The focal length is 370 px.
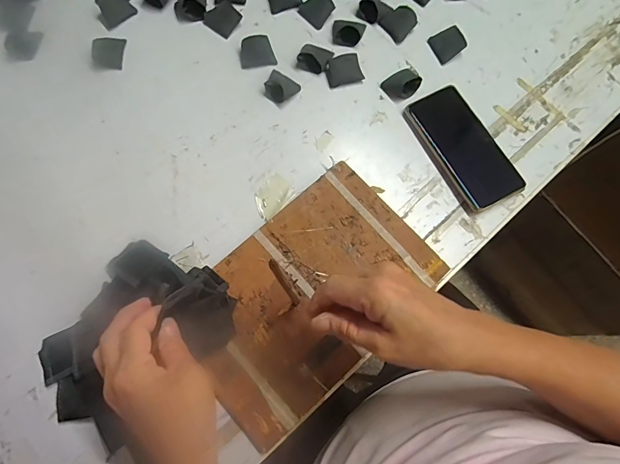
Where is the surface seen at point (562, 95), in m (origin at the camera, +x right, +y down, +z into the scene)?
(0.331, -0.179, 0.491)

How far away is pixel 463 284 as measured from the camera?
1.169 meters

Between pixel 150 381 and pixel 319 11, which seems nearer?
pixel 150 381

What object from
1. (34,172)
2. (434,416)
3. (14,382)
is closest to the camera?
(434,416)

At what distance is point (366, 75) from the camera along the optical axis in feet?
1.617

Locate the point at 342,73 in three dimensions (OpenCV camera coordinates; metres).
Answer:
(0.042, -0.207, 0.487)

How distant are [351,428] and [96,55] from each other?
534 mm

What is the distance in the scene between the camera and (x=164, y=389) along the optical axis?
252 millimetres

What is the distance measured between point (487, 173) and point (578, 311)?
66.2cm

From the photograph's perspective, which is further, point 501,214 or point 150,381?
point 501,214

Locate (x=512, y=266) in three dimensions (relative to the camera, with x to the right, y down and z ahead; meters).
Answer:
(0.535, 0.090, 0.988)

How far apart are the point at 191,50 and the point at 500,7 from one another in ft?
1.419

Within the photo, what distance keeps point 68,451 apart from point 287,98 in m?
0.457

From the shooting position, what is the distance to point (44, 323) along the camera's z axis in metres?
0.401

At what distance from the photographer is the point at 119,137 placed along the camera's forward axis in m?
0.461

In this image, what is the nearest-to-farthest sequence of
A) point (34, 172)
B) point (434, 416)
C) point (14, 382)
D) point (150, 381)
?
point (150, 381)
point (434, 416)
point (14, 382)
point (34, 172)

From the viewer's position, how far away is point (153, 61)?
1.605ft

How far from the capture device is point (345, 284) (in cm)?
25.7

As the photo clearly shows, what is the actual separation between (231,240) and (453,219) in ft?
0.862

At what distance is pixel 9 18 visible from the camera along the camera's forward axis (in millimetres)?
495

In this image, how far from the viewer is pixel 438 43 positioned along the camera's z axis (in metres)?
0.499

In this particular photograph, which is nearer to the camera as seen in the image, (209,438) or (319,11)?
(209,438)

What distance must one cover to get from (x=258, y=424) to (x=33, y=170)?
15.49 inches
